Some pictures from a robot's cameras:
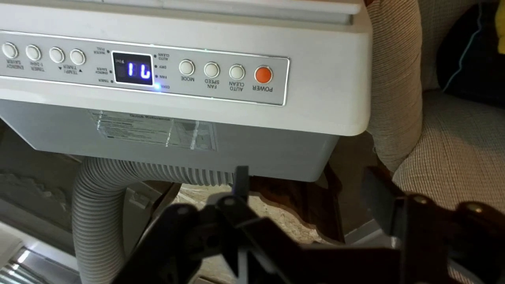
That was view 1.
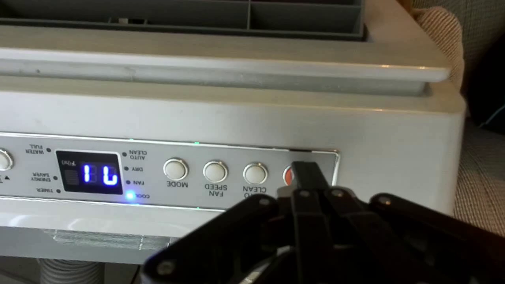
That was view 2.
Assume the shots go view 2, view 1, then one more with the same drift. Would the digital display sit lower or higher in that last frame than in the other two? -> Higher
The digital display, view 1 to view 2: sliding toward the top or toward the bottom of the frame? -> Toward the bottom
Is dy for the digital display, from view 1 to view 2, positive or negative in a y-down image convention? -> Positive
